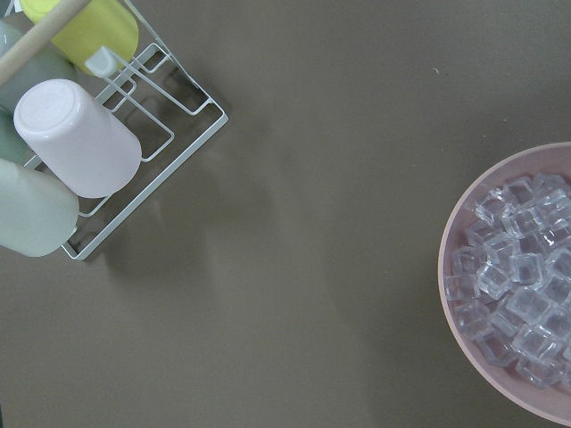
<question>Find the depth of the cup rack at (183, 159). Roughly is fine. Tell me briefly.</question>
<answer>About 45cm from the camera.</answer>
<question>Measure how far the spot at pixel (220, 346) and the cup rack at (183, 159) are from each other. Roughly is fine. Tell me briefly.</question>
<answer>~20cm</answer>
<question>Let me know the depth of the spot at pixel (42, 205). Roughly is fine. Tell me briefly.</question>
<answer>It's 34cm away.</answer>
<question>depth of the spot at pixel (82, 270)
Roughly is fine. Tell me briefly.</question>
<answer>Roughly 45cm from the viewpoint.</answer>
<question>distance from camera to the spot at pixel (220, 346)? Roughly is fine. Tell me briefly.</question>
<answer>Looks like 41cm.</answer>
